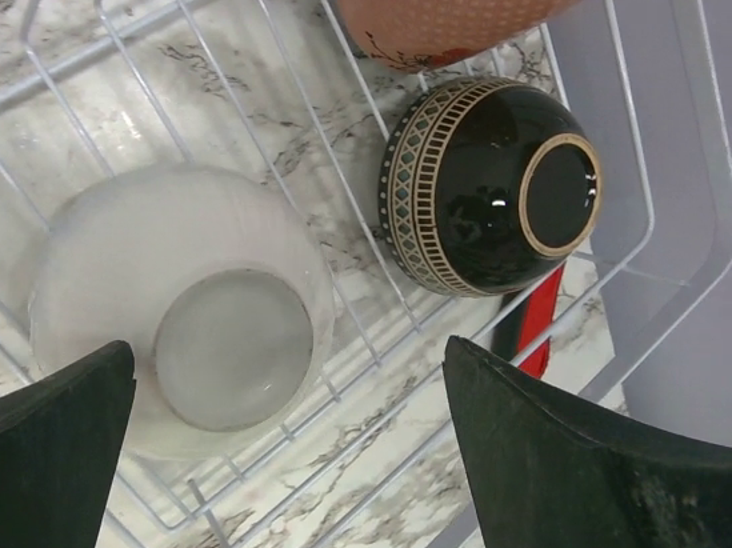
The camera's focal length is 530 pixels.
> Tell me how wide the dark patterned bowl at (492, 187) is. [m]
0.101 meters.
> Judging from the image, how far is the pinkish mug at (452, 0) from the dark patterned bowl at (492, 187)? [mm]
73 millimeters.
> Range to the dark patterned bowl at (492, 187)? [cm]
21.8 centimeters.
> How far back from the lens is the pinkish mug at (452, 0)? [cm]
18.5 centimeters.
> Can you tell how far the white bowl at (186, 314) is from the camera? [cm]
14.4 centimeters.
